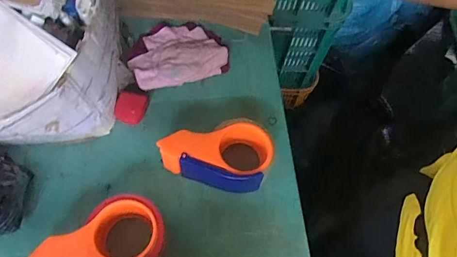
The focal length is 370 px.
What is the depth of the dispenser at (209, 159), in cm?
52.6
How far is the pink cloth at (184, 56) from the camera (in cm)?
62.3
